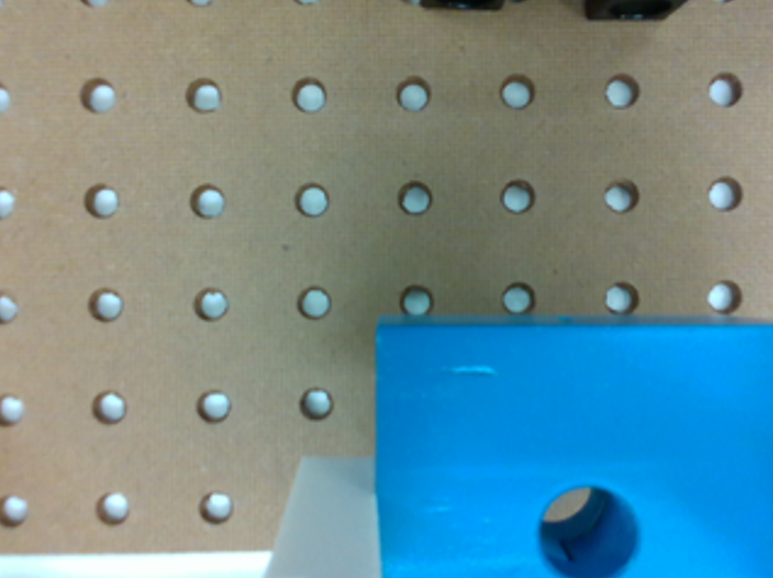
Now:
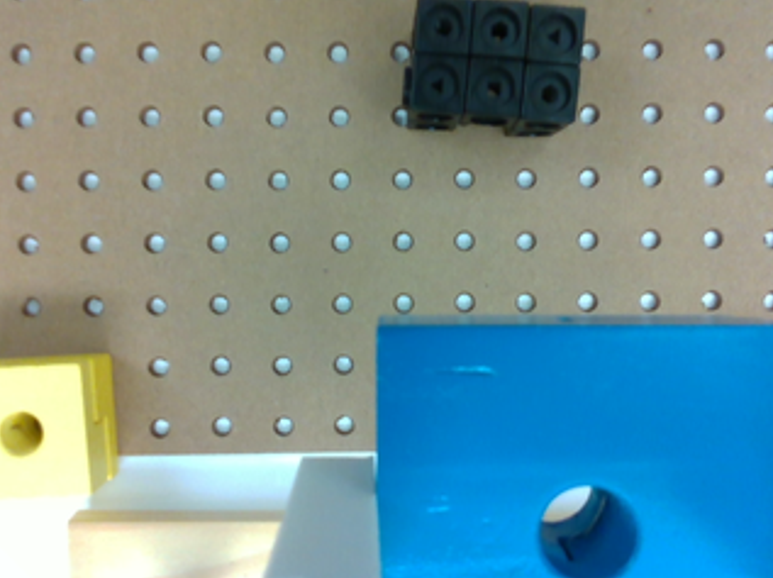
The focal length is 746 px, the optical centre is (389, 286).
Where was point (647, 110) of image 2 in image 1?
out of view
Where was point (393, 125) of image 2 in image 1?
[398, 1]
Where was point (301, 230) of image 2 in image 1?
[243, 180]
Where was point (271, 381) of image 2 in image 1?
[196, 432]
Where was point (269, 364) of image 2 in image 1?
[192, 405]
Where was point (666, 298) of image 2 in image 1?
out of view
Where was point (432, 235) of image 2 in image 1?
[464, 187]
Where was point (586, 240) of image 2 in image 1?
[720, 195]
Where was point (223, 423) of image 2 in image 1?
[117, 503]
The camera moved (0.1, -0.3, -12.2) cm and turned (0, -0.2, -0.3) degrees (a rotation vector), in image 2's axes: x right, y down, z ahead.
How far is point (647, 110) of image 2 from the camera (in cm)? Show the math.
In image 1: out of view, so can't triangulate
Estimated depth ≈ 30.5 cm
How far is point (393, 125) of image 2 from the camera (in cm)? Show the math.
In image 1: (398, 1)
Lens distortion: small
With the camera's turn undone = (398, 1) rotated by (0, 0.2, 0.3) degrees = (402, 1)
Shift in y = 1 - 125 = -124 px
Pixels from centre = 1 - 286 = -285 px
Depth = (focal length * move down - pixels from centre * move ahead) / shift = (746 * (-0.3) - (-285) * (-12.2)) / (-124) = (-223.8 - 3477) / (-124) = -3700.8 / (-124) = 29.8 cm
